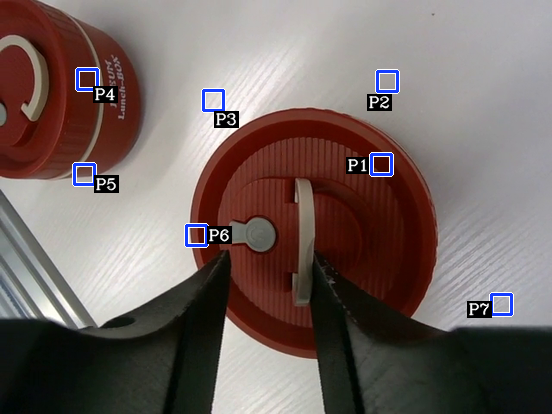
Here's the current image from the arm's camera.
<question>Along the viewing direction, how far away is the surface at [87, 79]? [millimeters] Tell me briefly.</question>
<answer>I'd estimate 206 mm.</answer>
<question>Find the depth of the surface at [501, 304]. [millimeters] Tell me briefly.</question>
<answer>I'd say 180 mm.</answer>
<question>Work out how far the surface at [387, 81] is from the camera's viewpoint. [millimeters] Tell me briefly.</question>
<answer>Depth: 188 mm.</answer>
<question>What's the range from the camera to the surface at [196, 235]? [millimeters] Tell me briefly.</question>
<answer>Roughly 172 mm from the viewpoint.</answer>
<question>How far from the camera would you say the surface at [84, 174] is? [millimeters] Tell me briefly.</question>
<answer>Somewhere near 251 mm.</answer>
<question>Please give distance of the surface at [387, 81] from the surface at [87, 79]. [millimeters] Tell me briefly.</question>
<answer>It comes to 179 mm.</answer>
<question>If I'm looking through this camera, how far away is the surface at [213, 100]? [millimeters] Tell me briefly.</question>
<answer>Approximately 231 mm.</answer>
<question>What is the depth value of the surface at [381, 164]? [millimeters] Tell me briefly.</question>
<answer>140 mm, roughly.</answer>
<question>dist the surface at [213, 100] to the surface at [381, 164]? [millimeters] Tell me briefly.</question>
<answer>I'd say 138 mm.</answer>
